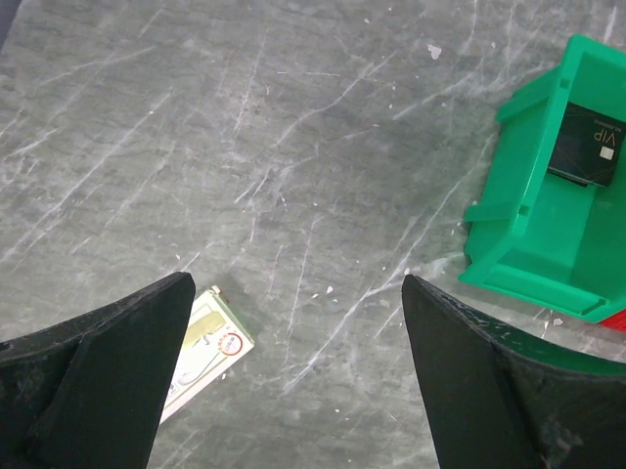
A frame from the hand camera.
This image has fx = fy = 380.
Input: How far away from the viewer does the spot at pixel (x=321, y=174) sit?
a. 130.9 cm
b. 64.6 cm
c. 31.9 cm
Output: c
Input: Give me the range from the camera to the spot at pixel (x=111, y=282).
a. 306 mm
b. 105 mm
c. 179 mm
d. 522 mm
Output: a
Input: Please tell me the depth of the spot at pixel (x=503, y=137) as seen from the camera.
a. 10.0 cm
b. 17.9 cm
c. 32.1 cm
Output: c
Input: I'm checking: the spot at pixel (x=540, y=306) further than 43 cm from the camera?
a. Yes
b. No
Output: b
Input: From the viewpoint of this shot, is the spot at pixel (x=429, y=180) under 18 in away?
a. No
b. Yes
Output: b
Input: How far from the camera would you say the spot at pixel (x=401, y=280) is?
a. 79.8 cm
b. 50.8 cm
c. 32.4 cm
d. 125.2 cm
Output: c
